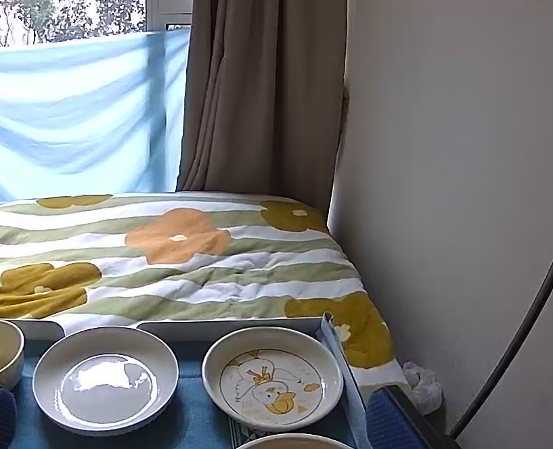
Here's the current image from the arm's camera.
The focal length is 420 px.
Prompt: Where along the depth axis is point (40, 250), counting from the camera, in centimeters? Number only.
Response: 98.2

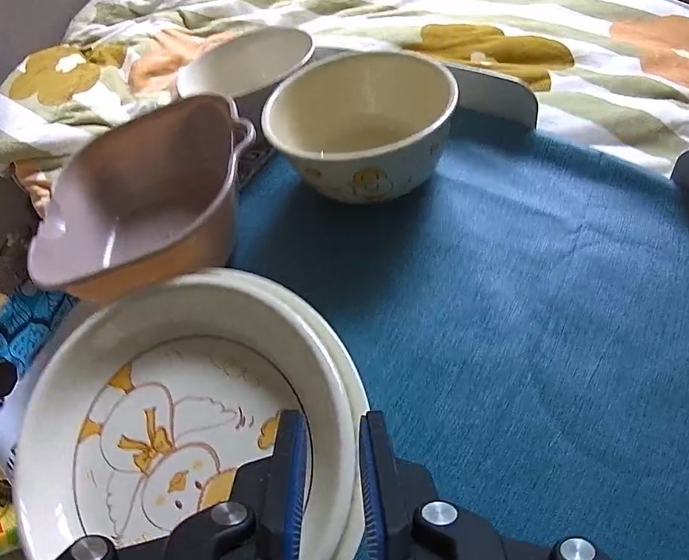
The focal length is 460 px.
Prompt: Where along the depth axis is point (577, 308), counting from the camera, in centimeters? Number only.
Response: 20.0

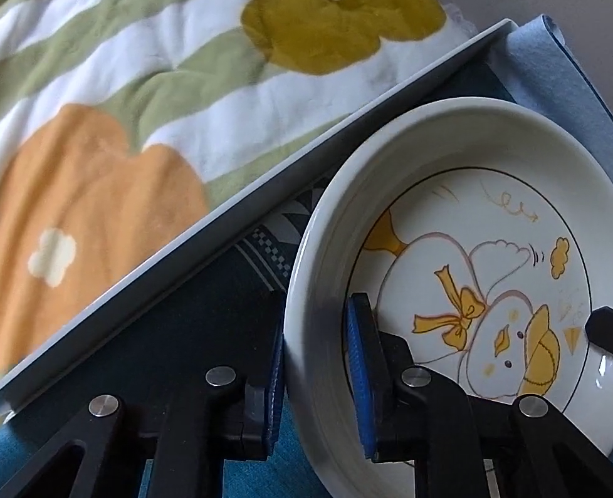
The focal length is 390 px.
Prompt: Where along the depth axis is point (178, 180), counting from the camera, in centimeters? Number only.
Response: 31.5

